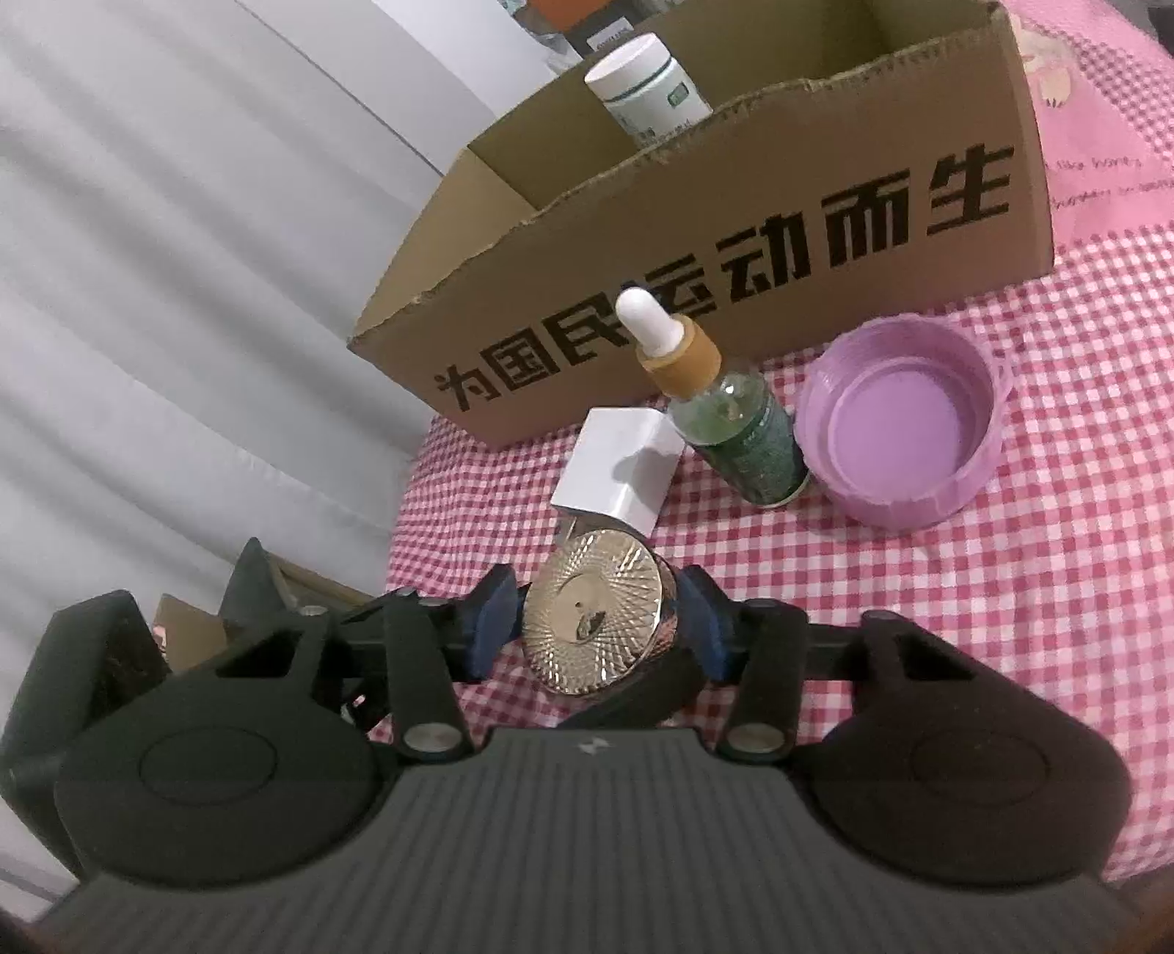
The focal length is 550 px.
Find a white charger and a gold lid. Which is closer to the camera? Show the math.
White charger: pixel (621, 469), depth ≈ 21.5 cm
Gold lid: pixel (591, 624), depth ≈ 14.6 cm
Comparison: 14.6 < 21.5
Closer to the camera: gold lid
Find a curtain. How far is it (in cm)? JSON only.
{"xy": [184, 293], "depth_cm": 87.4}
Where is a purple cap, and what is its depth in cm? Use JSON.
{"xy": [903, 417], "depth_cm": 17.1}
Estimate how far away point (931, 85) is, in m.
0.107
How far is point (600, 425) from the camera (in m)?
0.235
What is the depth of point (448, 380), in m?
0.268
